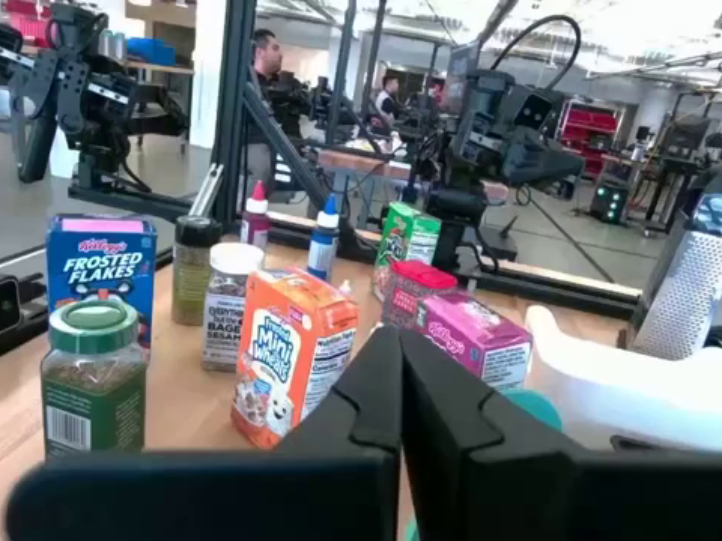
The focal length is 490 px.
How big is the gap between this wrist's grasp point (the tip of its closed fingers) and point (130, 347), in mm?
218

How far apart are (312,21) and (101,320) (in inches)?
188.16

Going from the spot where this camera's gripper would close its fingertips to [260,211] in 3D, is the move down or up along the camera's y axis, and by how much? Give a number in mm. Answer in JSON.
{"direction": "up", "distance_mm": 96}

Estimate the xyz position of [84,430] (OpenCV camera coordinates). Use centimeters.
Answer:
(-15.3, 8.9, 26.8)

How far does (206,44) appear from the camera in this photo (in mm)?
4143

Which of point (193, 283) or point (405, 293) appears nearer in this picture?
point (193, 283)

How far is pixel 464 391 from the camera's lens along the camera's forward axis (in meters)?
0.075

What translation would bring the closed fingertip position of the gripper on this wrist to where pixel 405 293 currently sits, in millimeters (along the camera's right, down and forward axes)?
(39, 7, 419)

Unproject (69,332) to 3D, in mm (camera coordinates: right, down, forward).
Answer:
(-151, 32, 249)

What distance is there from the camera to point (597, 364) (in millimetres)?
477

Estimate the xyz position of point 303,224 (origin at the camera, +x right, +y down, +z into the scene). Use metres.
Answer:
(-0.098, -0.078, 0.827)

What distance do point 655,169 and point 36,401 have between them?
586.9cm

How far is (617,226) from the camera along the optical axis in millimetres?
5199

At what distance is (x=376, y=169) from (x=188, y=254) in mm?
1488

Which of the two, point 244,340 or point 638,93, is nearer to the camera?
point 244,340

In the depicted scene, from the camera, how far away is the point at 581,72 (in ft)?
16.531

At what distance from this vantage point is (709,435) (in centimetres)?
37.3

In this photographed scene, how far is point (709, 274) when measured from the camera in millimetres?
516

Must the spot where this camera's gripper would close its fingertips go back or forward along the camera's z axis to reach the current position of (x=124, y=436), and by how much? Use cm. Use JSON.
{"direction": "forward", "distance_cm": 17.8}

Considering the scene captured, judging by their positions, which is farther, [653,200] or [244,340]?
[653,200]

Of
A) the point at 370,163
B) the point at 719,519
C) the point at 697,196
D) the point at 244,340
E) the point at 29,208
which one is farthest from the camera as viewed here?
the point at 29,208

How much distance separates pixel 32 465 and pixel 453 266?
0.577m

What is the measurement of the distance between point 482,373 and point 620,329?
0.493m

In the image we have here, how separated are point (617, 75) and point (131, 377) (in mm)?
5783

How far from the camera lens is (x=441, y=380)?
0.079 meters

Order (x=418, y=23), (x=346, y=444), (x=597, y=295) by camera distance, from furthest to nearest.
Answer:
(x=418, y=23), (x=597, y=295), (x=346, y=444)

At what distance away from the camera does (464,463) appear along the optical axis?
0.206ft
